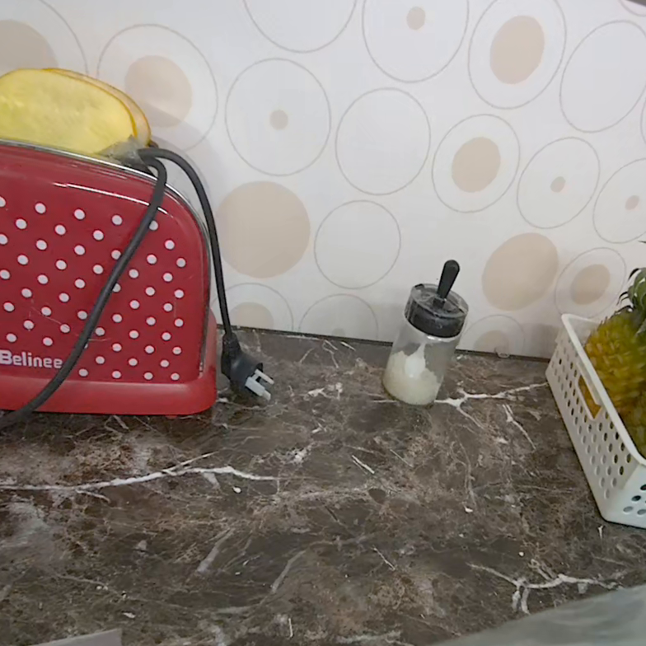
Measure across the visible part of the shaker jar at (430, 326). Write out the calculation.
Physical span ≈ 15.1 cm
Opposite edges: (405, 402), (453, 260)
Apparent span = √((453 - 405)² + (402 - 260)²) = 150 px
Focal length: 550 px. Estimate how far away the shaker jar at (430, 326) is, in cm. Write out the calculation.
Depth = focal length · physical span / apparent span = 550 · 15.1 / 150 = 55.4 cm
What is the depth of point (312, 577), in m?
0.411
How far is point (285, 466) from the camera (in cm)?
48.8
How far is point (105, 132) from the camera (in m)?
0.418
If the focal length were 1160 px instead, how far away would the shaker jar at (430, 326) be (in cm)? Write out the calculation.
Depth = focal length · physical span / apparent span = 1160 · 15.1 / 150 = 116.8 cm
